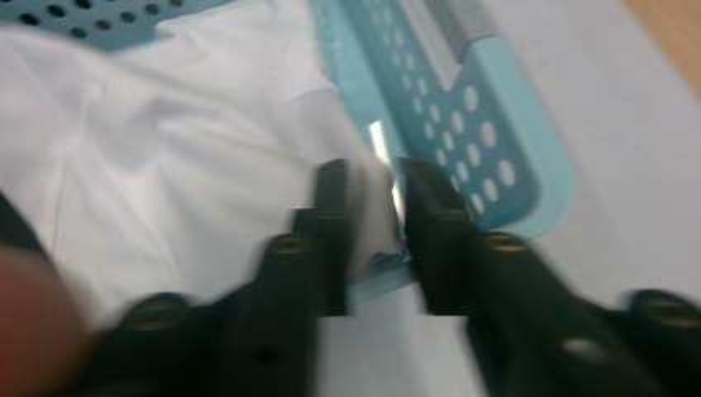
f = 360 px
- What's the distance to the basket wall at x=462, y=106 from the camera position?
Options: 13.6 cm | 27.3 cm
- 13.6 cm
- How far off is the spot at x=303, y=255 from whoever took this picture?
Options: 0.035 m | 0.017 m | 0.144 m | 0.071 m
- 0.071 m
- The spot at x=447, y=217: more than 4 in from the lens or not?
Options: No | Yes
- No
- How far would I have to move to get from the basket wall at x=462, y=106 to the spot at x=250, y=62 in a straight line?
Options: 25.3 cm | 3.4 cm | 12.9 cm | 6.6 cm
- 12.9 cm
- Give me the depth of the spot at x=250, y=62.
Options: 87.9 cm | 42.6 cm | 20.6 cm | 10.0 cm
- 20.6 cm
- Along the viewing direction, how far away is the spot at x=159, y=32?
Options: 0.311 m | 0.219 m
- 0.219 m
